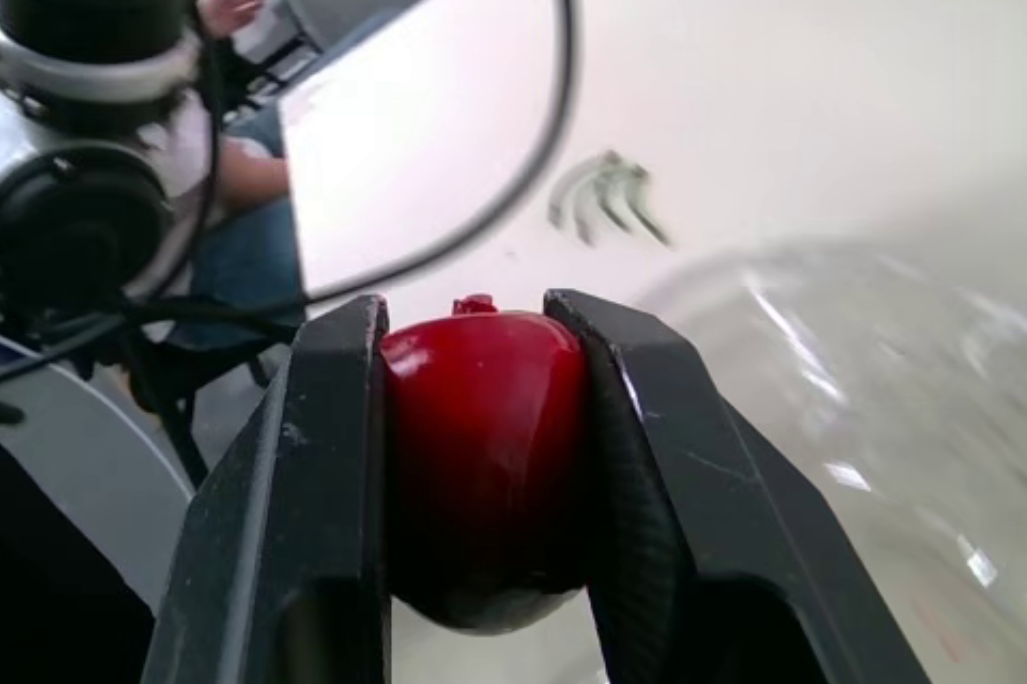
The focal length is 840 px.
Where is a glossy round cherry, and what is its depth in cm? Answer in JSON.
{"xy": [484, 467], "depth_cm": 7.4}
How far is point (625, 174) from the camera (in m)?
0.354
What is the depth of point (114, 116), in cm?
26.3
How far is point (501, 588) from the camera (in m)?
0.075
